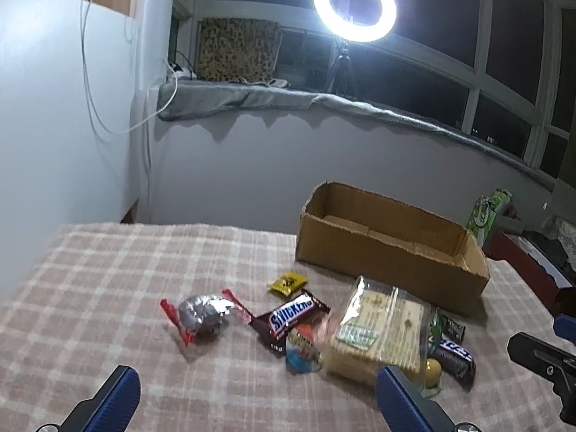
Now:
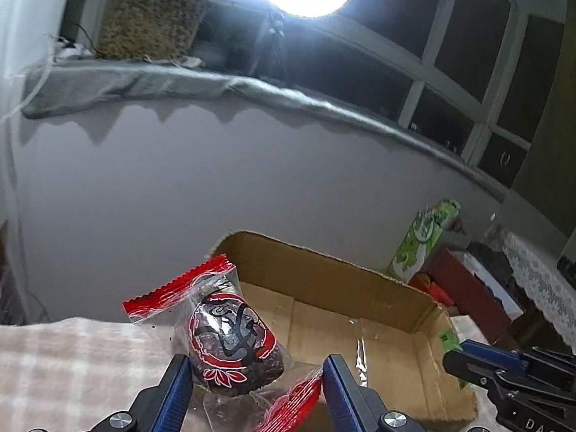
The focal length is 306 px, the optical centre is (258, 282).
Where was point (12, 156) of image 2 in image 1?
[147, 148]
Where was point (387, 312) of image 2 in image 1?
[432, 238]
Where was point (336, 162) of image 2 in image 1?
[401, 157]
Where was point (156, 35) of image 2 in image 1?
[244, 61]
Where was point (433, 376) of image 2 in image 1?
[466, 275]
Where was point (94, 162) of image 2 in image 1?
[216, 155]
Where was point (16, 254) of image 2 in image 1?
hidden
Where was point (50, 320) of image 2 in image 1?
hidden
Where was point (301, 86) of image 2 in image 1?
[370, 100]
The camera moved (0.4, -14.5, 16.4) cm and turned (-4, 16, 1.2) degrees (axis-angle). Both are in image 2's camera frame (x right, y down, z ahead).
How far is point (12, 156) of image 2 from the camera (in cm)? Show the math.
Match in image 1: (147, 148)
Lens distortion: too large to triangulate
Depth ≈ 42.6 cm
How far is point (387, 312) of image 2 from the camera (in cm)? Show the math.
Match in image 1: (432, 238)
Lens distortion: too large to triangulate
Depth ≈ 33.4 cm
